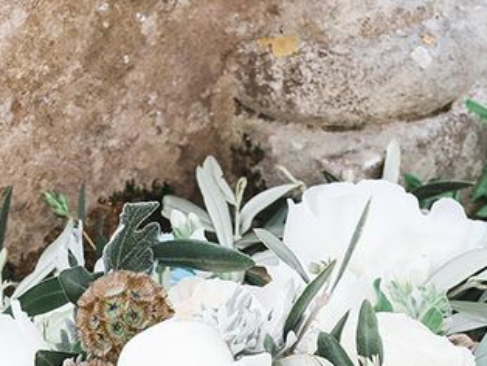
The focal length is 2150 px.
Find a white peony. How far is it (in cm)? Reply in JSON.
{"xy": [380, 238], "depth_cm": 100.7}
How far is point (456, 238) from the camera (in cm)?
101.1
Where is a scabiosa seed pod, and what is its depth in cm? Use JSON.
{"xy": [118, 312], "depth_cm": 93.6}
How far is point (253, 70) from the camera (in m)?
1.179
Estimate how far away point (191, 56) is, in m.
1.162
